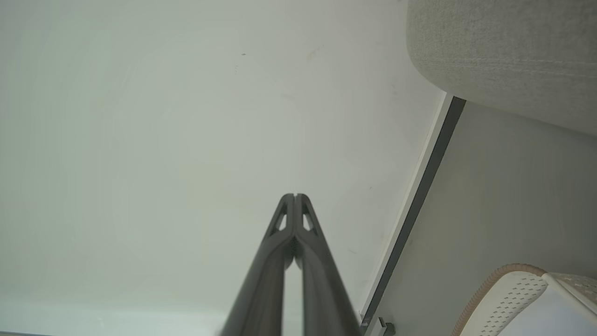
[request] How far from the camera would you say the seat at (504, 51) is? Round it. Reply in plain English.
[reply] 18 centimetres from the camera.
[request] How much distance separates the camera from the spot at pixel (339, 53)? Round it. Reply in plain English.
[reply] It's about 53 centimetres away.
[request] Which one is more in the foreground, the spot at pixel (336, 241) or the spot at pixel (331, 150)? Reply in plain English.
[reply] The spot at pixel (331, 150) is closer to the camera.
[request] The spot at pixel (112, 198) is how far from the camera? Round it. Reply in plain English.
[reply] It's about 68 centimetres away.
